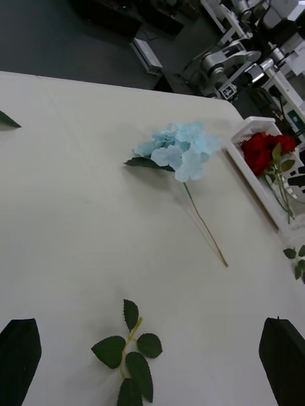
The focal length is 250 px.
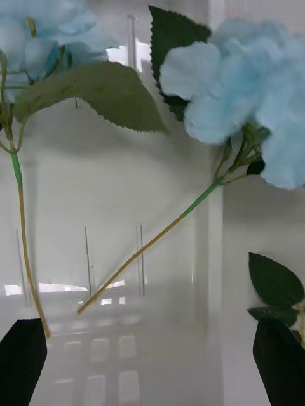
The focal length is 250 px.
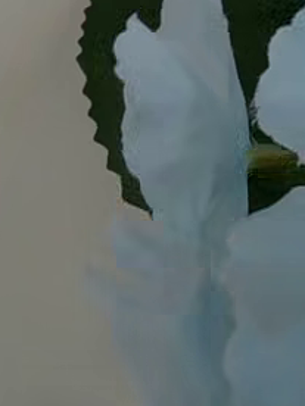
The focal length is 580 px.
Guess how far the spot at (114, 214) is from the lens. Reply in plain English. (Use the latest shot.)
Depth: 160 millimeters.
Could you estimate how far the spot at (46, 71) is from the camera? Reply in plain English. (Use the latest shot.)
Around 156 millimeters.
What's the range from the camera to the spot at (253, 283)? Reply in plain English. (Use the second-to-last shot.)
Roughly 264 millimeters from the viewpoint.
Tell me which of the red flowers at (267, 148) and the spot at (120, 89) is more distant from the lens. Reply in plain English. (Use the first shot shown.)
The farther one is the red flowers at (267, 148).
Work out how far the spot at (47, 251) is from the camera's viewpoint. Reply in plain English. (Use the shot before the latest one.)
The camera is 229 millimeters from the spot at (47, 251).
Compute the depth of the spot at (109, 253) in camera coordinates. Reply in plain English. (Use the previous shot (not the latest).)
Around 235 millimeters.
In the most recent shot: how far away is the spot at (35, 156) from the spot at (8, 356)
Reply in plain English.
About 58 millimeters, straight-line.
